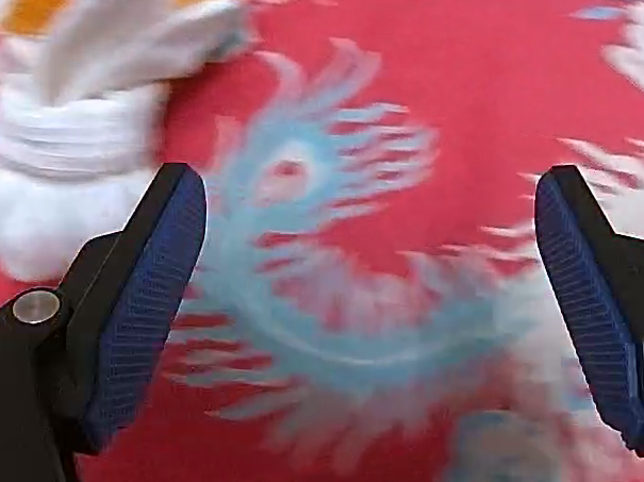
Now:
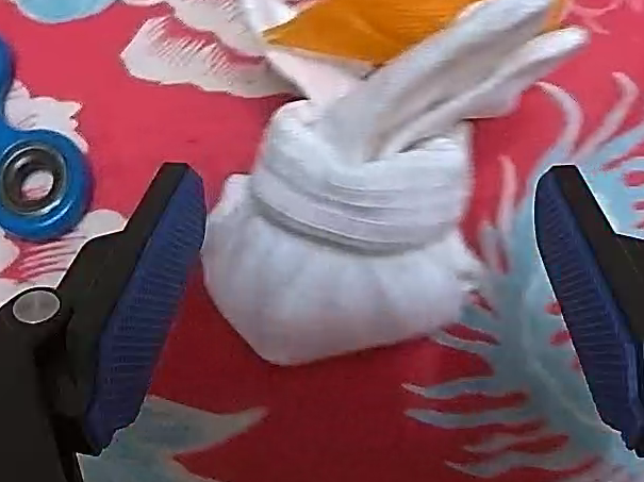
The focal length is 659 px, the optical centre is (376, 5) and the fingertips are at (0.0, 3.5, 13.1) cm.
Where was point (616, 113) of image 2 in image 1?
[327, 72]
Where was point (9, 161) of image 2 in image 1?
out of view
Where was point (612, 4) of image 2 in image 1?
out of view
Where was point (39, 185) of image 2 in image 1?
out of view
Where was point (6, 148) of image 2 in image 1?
out of view
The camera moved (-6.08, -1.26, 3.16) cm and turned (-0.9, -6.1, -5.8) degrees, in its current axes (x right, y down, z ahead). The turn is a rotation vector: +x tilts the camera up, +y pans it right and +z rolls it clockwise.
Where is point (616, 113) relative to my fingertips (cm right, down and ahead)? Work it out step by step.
Same point in image 1: (327, 72)
Lens distortion: large, but it has little effect on this depth
Corrected for the turn = (327, 72) rotated by (0.9, 6.1, 5.8) degrees = (391, 60)
Disparity in x = 391 - 616 = -225 px
Pixels from centre = 391 - 376 = 15 px
Depth = (focal length * move right - pixels from centre * move ahead) / disparity = (659 * (-6.08) - 15 * 3.16) / (-225) = (-4006.72 - 47.4) / (-225) = -4054.12 / (-225) = 18.0 cm
Right of the camera ≈ 7.0 cm
Down from the camera ≈ 3.1 cm
From the fingertips = (right, down, depth) - fingertips = (7.0, 3.1, 18.0) - (0.0, 3.5, 13.1) = (7.0, -0.4, 4.9) cm
Would the fingertips close on that exact spot? no
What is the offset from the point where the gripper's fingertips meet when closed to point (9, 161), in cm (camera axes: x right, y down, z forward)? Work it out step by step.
Same point in image 1: out of view, so can't triangulate
Estimated depth ≈ 14.4 cm
Right of the camera ≈ -9.2 cm
Down from the camera ≈ 3.9 cm
From the fingertips = (right, down, depth) - fingertips = (-9.2, 3.9, 14.4) - (0.0, 3.5, 13.1) = (-9.2, 0.4, 1.3) cm
Would the fingertips close on that exact spot? no
